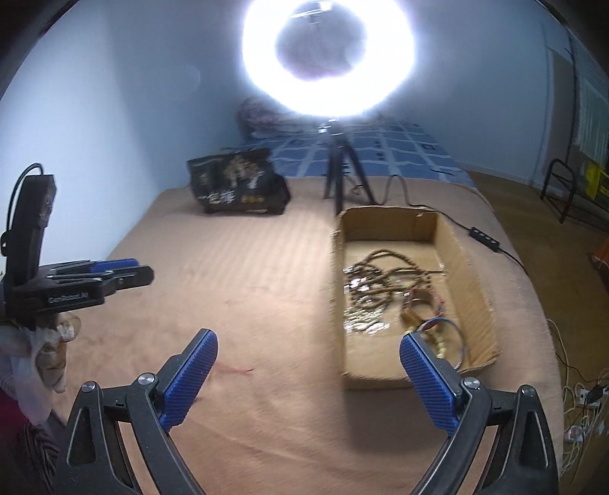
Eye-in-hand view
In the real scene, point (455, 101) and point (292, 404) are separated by 71 inches, point to point.
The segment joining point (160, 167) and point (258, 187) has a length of 19 inches.
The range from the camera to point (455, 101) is 41 inches.
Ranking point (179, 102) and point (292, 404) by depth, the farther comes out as point (179, 102).
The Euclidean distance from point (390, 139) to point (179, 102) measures 35 inches.
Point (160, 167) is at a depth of 25 inches.
